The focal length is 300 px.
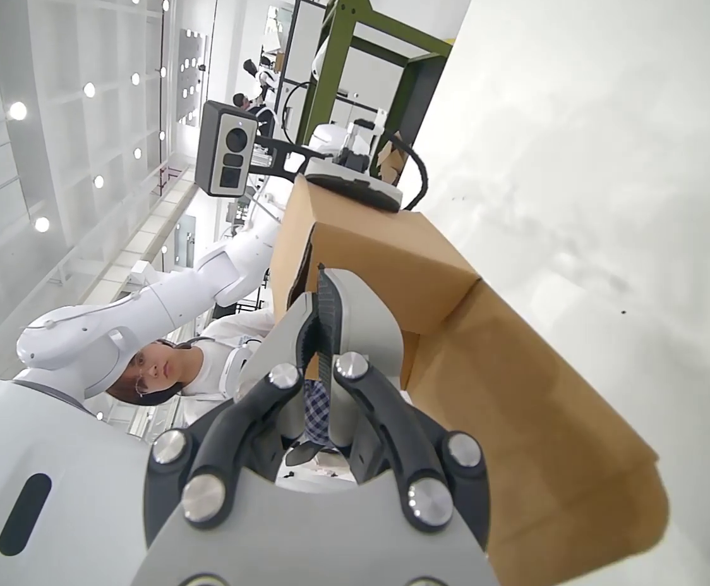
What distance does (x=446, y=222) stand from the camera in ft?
1.45

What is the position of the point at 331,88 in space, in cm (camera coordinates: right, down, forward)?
(-6.1, -52.0, 74.1)

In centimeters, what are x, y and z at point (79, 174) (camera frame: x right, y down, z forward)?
(-418.5, -180.4, 405.8)

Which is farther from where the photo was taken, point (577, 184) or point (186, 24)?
point (186, 24)

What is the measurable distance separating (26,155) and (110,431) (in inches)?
199.44

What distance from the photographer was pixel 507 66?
0.35m

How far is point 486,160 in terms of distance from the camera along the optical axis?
378 millimetres

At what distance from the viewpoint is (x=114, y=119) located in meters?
4.48

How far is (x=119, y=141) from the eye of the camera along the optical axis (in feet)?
15.57

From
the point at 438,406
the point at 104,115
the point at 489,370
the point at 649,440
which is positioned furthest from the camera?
the point at 104,115

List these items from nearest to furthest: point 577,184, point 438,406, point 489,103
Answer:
point 438,406
point 577,184
point 489,103

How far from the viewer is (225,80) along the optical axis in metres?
5.40

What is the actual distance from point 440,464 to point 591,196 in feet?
0.95

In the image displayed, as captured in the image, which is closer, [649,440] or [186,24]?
[649,440]

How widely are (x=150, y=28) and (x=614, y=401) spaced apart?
7657mm

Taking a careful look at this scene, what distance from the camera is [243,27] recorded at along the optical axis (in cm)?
491.3

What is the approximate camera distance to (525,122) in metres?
0.33

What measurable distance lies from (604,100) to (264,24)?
22.198 ft

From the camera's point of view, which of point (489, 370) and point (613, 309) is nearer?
point (489, 370)

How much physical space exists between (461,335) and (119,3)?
22.499 feet

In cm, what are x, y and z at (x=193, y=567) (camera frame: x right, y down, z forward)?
(-2.6, 4.5, 4.5)

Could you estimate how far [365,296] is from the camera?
0.10 metres

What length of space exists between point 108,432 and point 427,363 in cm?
39.4
